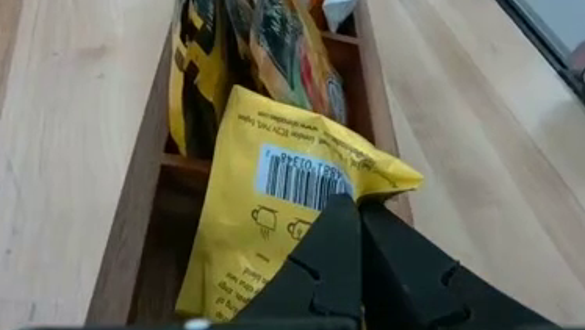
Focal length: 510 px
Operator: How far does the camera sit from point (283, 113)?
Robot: About 0.117 m.
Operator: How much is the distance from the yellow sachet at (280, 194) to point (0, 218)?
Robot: About 0.105 m.
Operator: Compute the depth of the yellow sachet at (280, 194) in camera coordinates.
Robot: About 0.112 m.
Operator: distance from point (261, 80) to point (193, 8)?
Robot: About 0.028 m.
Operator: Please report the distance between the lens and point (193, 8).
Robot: About 0.140 m.
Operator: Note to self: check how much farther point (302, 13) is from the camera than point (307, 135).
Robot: About 0.049 m.
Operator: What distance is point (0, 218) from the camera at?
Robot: About 0.166 m.
